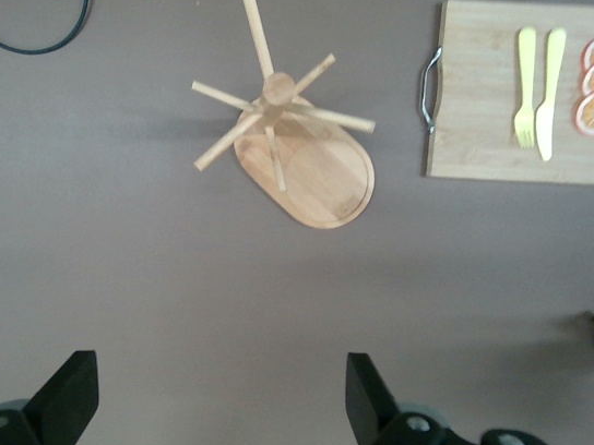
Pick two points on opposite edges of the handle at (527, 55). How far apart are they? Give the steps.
Actual size ≈ 10.2 cm
Edges: (527, 27), (527, 105)
Apparent size = 105 − 27 = 78 px
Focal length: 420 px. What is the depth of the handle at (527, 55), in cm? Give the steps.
Depth = focal length × actual size / apparent size = 420 × 10.2 / 78 = 54.9 cm
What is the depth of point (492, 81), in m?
0.578
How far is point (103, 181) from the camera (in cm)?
61.0
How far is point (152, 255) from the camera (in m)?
0.622
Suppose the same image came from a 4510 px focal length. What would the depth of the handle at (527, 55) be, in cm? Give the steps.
Depth = focal length × actual size / apparent size = 4510 × 10.2 / 78 = 589.8 cm
